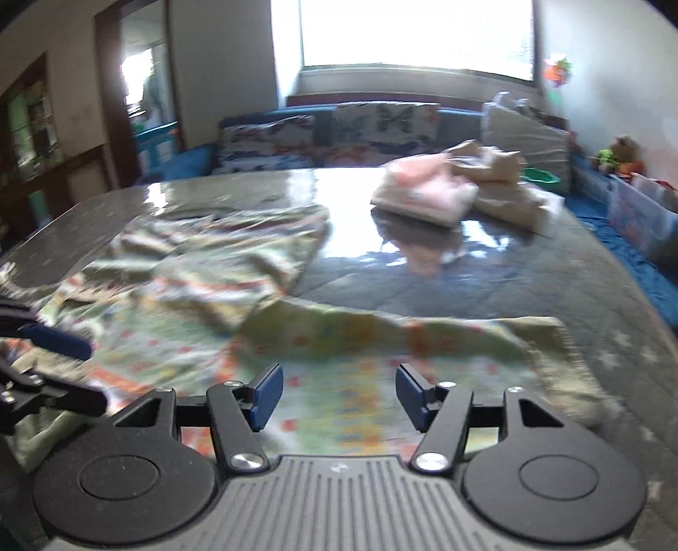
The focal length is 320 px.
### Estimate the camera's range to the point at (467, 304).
Around 9.8 in.

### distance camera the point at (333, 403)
Around 7.1 in.

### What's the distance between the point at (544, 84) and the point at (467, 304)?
Around 113.7 in.

